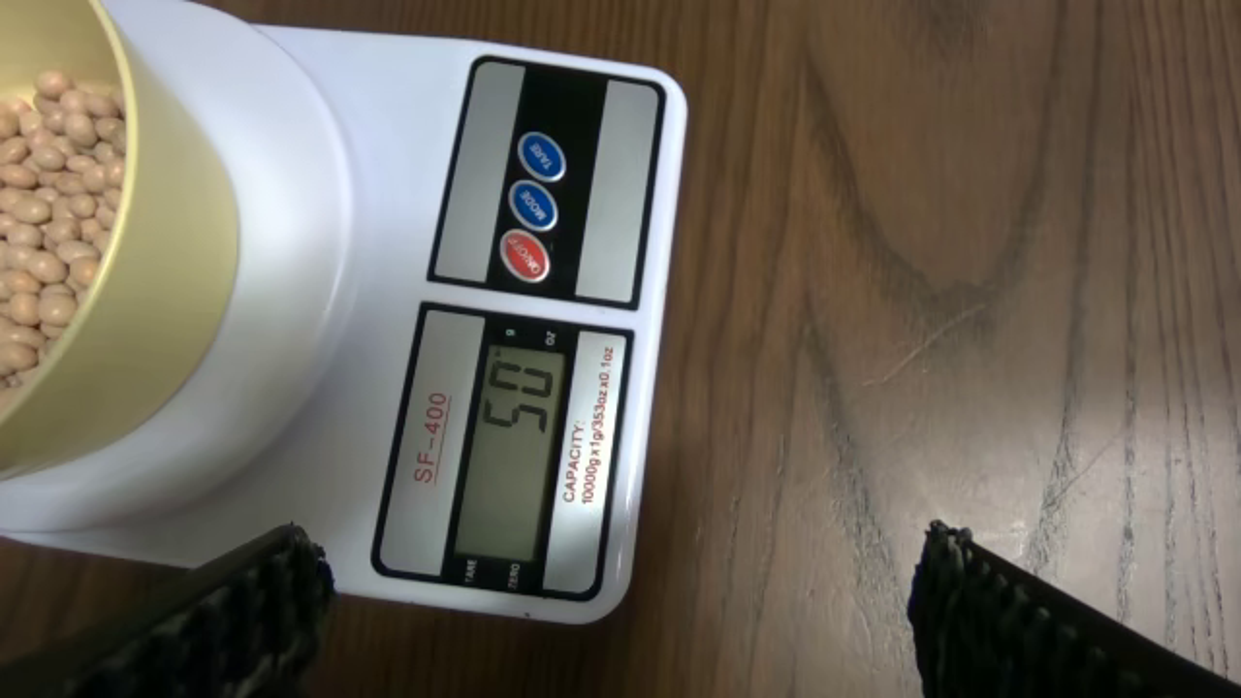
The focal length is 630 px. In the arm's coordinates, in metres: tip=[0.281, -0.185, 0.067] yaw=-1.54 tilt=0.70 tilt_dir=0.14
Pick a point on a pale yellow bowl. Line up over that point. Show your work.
Pale yellow bowl: pixel (140, 336)
Spot straight below the gripper: (647, 543)
Error right in the picture ≈ -0.090 m
Error up in the picture ≈ 0.040 m
Picture right, in the arm's axes = (cos(yaw), sin(yaw)) = (cos(-1.54), sin(-1.54)) = (0.031, -1.000)
Picture up, in the arm's axes = (-sin(yaw), cos(yaw)) = (1.000, 0.031)
Move = error right × picture right + error up × picture up = -0.090 × (0.031, -1.000) + 0.040 × (1.000, 0.031) = (0.037, 0.091) m
New position = tip + move = (0.281, -0.185) + (0.037, 0.091) = (0.318, -0.094) m
Distance to move = √(0.037² + 0.091²) = 0.098 m
Already lined up (within 0.02 m)? 0.098 ≥ 0.02, so no
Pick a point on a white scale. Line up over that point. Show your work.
White scale: pixel (408, 413)
Spot straight below the gripper: (647, 543)
Error right in the picture ≈ -0.058 m
Error up in the picture ≈ 0.032 m
Picture right, in the arm's axes = (cos(yaw), sin(yaw)) = (cos(-1.54), sin(-1.54)) = (0.031, -1.000)
Picture up, in the arm's axes = (-sin(yaw), cos(yaw)) = (1.000, 0.031)
Move = error right × picture right + error up × picture up = -0.058 × (0.031, -1.000) + 0.032 × (1.000, 0.031) = (0.030, 0.059) m
New position = tip + move = (0.281, -0.185) + (0.030, 0.059) = (0.311, -0.126) m
Distance to move = √(0.030² + 0.059²) = 0.066 m
Already lined up (within 0.02 m)? 0.066 ≥ 0.02, so no
